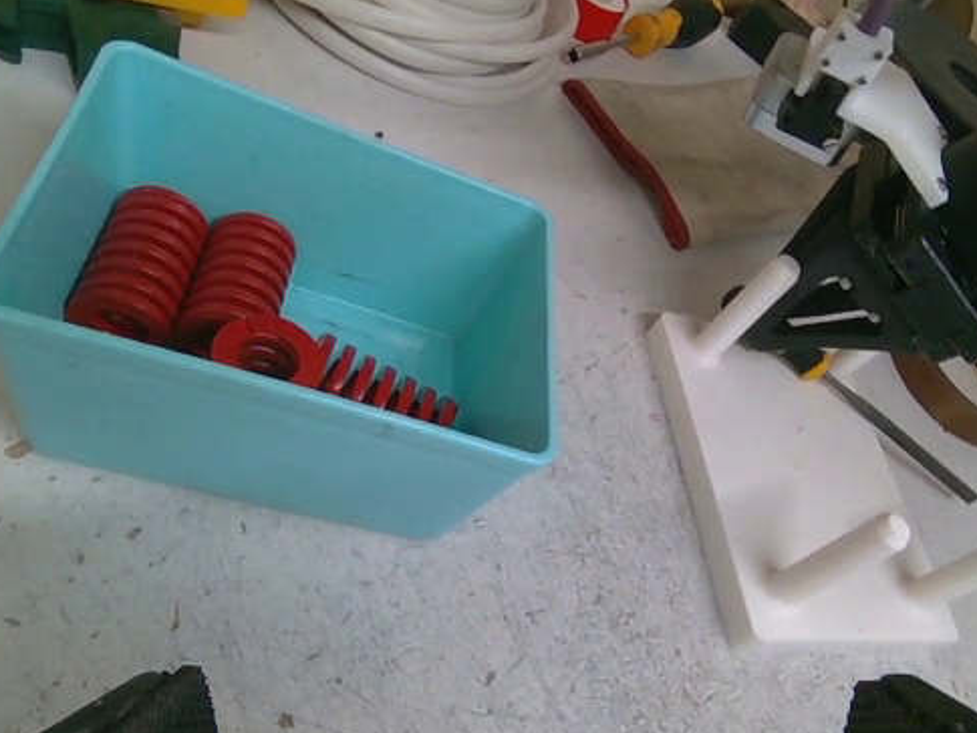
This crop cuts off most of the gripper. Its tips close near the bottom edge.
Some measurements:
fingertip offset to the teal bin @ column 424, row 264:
43 millimetres left, 7 millimetres up, 214 millimetres forward
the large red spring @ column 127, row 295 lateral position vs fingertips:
119 millimetres left
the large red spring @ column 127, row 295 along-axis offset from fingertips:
148 millimetres
